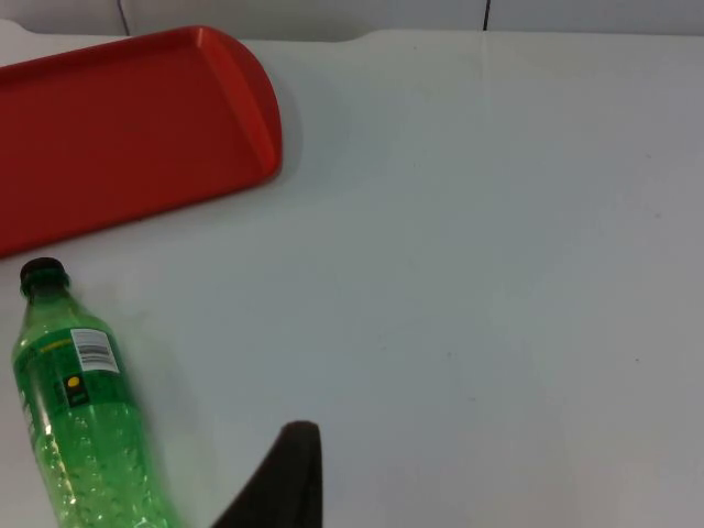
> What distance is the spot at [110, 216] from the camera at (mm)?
549 millimeters.
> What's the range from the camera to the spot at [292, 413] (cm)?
43.7 centimeters.
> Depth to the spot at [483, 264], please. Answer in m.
0.518 meters.
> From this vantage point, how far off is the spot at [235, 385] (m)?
0.452 meters.
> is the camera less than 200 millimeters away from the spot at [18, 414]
No.
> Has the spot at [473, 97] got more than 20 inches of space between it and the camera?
Yes.
